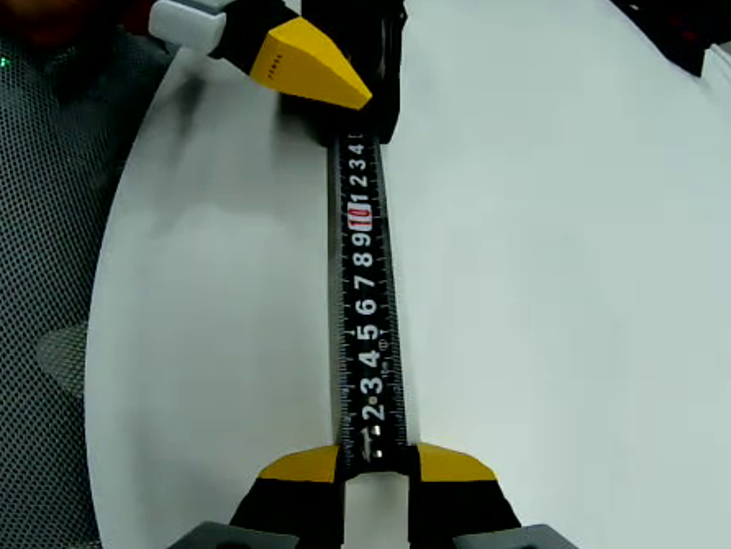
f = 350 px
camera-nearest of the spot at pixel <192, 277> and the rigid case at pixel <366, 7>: rigid case at pixel <366, 7>
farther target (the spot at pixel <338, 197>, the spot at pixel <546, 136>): spot at pixel <546, 136>
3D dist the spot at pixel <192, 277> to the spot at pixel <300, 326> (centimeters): 6.1
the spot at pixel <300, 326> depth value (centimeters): 14.5
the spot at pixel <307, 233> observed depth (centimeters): 15.9
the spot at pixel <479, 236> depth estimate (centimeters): 15.7
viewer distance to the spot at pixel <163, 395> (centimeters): 13.5
